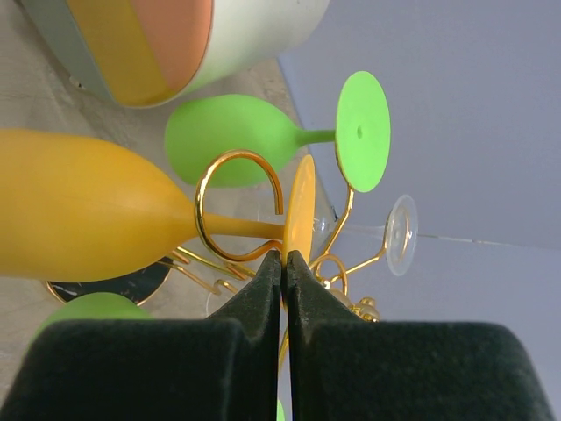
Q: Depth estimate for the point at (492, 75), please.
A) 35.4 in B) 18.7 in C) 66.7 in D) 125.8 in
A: B
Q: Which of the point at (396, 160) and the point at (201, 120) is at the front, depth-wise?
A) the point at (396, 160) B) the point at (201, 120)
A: B
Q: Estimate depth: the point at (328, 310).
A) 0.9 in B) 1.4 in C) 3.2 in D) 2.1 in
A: C
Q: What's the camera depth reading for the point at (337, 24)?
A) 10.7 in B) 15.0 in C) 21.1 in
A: C
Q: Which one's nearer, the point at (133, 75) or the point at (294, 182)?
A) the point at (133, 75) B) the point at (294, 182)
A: B
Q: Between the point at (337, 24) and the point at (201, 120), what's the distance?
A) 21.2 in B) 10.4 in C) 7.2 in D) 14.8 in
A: D
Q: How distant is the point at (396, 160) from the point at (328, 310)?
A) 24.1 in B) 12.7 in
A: A
